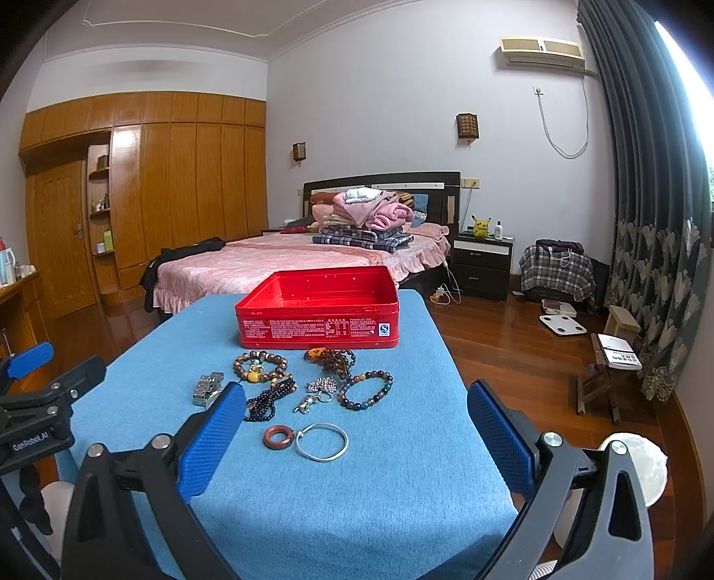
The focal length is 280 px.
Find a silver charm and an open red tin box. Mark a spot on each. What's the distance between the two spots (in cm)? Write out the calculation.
Silver charm: at (319, 388), depth ≈ 30.4 cm
Open red tin box: at (319, 314), depth ≈ 37.4 cm
Offset in the image plane ≈ 8.3 cm
Depth offset = 37.4 - 30.4 = 7.0 cm
Total distance = √(offset in the image plane² + depth offset²) = √(8.3² + 7.0²) = 10.9 cm
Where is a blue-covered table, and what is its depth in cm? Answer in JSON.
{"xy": [401, 446], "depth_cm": 22.1}
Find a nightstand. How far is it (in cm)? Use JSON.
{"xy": [482, 263], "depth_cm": 194.1}
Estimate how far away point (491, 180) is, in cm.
202.7
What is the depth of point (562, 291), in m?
1.697
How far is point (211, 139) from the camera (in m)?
2.722
